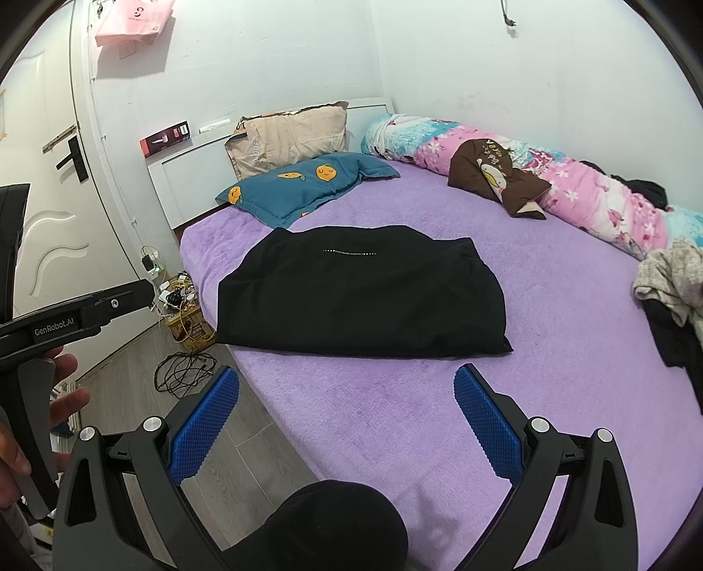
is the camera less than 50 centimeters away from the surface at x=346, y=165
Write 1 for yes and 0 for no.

0

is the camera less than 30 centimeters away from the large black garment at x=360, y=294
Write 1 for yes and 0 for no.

0

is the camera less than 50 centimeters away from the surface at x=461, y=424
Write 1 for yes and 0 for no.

1

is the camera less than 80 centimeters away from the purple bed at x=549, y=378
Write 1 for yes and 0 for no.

1

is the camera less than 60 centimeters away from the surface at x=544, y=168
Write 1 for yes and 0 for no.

0

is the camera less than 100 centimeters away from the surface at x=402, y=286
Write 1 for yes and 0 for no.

1

